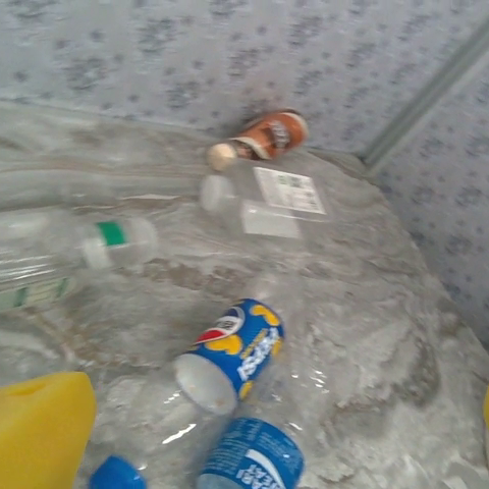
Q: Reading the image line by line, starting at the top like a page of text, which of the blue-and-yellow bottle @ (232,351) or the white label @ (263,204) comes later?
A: the blue-and-yellow bottle
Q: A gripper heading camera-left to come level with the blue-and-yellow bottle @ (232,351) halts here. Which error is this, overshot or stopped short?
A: stopped short
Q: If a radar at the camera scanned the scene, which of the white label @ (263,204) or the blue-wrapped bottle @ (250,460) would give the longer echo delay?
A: the white label
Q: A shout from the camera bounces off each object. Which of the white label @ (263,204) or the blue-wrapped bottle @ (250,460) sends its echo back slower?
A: the white label
